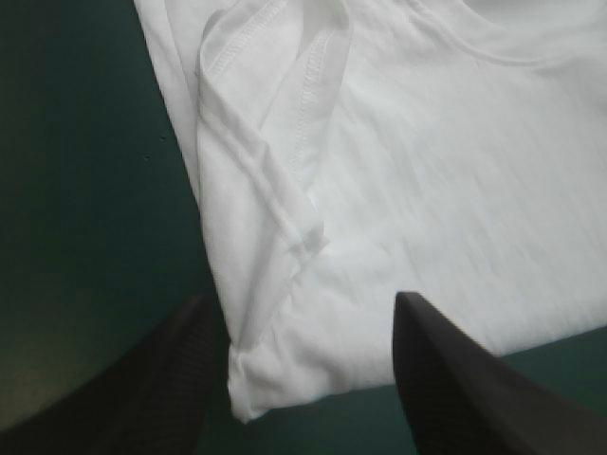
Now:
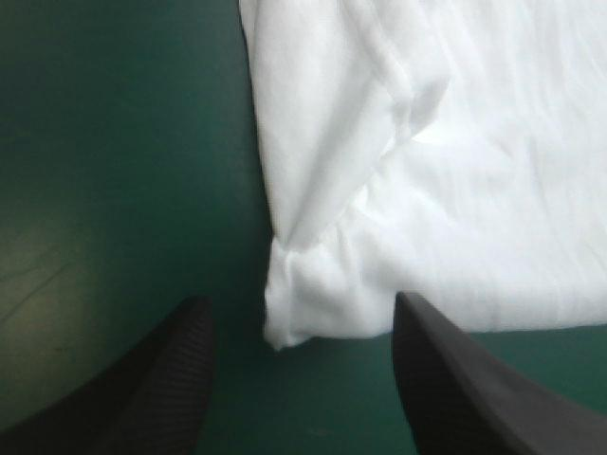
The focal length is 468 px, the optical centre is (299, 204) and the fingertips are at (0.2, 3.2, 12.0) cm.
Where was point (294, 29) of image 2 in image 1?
[224, 204]
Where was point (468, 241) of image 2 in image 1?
[367, 320]
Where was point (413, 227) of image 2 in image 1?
[326, 318]
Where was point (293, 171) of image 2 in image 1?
[236, 296]
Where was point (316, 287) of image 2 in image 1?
[261, 374]
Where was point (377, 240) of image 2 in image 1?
[299, 333]
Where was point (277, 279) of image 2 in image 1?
[234, 373]
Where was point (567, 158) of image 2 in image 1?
[431, 248]
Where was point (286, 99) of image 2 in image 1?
[226, 249]
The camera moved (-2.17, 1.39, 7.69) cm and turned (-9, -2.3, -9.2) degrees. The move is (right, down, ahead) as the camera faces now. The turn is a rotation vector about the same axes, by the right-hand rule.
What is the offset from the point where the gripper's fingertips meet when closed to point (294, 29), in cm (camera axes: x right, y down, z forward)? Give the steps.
Same point in image 1: (224, 204)
Lens distortion: small
Corrected for the turn = (224, 204) rotated by (9, 2.3, 9.2) degrees = (249, 120)
Parallax in y = 120 − 29 = 91 px
Pixels from centre = 120 − 204 = -84 px
Depth = (focal length × move down − pixels from centre × move ahead) / parallax = (468 × 1.39 − (-84) × 7.69) / 91 = (650.52 − (-645.96)) / 91 = 1296.48 / 91 = 14.2 cm
Right of the camera = (x − centre x) × depth / focal length = (294 − 299) × 14.2 / 468 = -0.2 cm
Down from the camera = (y − centre y) × depth / focal length = (29 − 204) × 14.2 / 468 = -5.3 cm
From the fingertips = (right, down, depth) − fingertips = (-0.2, -5.3, 14.2) − (0.2, 3.2, 12.0) = (-0.4, -8.5, 2.2) cm
If I closed now, would that point be between the fingertips? no
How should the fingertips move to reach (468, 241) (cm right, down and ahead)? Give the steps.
Same point in image 1: (367, 320)
Lens distortion: small
Corrected for the turn = (367, 320) rotated by (9, 2.3, 9.2) degrees = (371, 256)
Parallax in x = 371 − 468 = -97 px
Pixels from centre = 371 − 299 = 72 px
Depth = (focal length × move right − pixels from centre × move ahead) / parallax = (468 × (-2.17) − 72 × 7.69) / (-97) = (-1015.56 − 553.68) / (-97) = -1569.24 / (-97) = 16.2 cm
Right of the camera = (x − centre x) × depth / focal length = (468 − 299) × 16.2 / 468 = 5.8 cm
Down from the camera = (y − centre y) × depth / focal length = (241 − 204) × 16.2 / 468 = 1.3 cm
From the fingertips = (right, down, depth) − fingertips = (5.8, 1.3, 16.2) − (0.2, 3.2, 12.0) = (5.6, -1.9, 4.2) cm
If I closed now, would that point be between the fingertips? no
